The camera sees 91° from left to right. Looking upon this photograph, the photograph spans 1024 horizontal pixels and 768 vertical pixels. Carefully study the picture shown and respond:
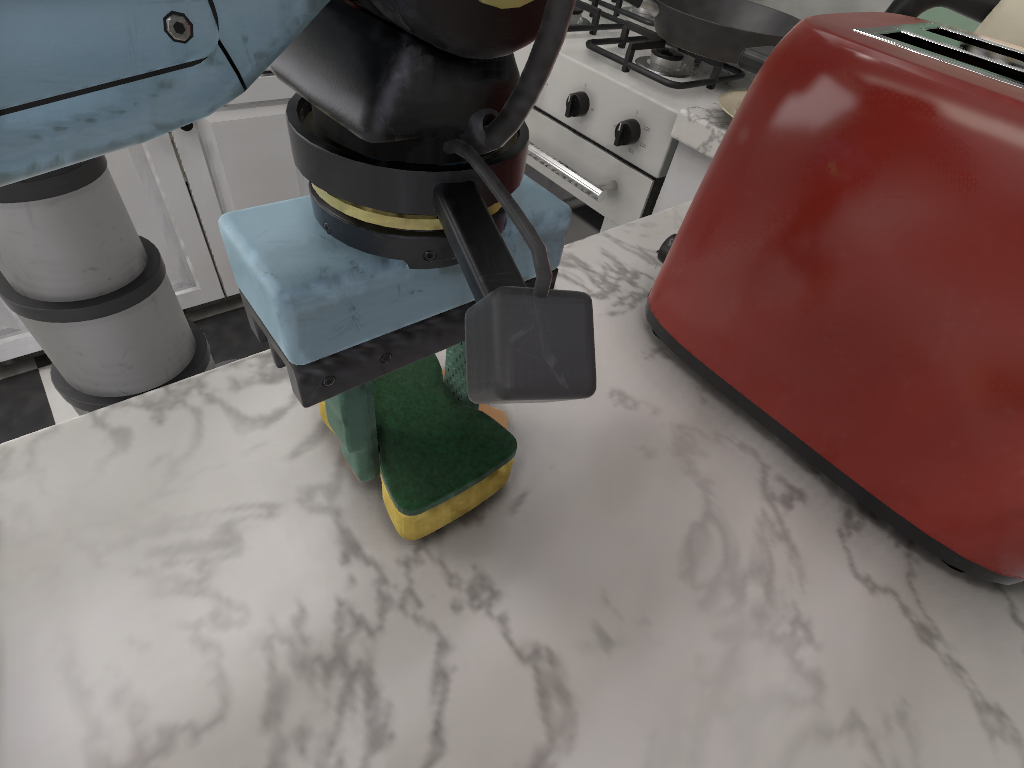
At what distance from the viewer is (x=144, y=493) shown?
0.234m

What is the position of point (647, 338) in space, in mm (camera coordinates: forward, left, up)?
(362, -97, 33)

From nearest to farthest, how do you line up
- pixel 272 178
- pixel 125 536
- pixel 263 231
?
pixel 263 231, pixel 125 536, pixel 272 178

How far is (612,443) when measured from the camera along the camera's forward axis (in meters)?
0.293

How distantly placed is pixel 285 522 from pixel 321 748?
9.3 centimetres

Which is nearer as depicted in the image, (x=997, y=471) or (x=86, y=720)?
(x=86, y=720)

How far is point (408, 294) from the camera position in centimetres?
16.1

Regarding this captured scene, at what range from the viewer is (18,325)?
1.221 metres

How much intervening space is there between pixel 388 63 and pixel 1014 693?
35.3 centimetres

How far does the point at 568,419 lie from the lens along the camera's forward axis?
0.987 ft

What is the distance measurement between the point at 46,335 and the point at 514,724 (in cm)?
59.6

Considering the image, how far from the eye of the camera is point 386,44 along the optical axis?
0.111 meters

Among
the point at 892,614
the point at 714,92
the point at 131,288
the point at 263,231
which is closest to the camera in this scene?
the point at 263,231

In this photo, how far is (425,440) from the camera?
23.7cm

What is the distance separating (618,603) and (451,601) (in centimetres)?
7.6

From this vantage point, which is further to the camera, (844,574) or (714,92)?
(714,92)

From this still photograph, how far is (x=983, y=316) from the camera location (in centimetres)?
20.9

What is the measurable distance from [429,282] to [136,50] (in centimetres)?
9.3

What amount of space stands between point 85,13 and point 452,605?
0.700 ft

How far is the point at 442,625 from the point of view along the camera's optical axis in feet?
0.704

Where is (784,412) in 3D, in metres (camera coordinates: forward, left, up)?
(0.295, -0.159, -0.017)

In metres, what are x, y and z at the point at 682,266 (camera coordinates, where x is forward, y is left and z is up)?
(0.320, -0.108, 0.074)
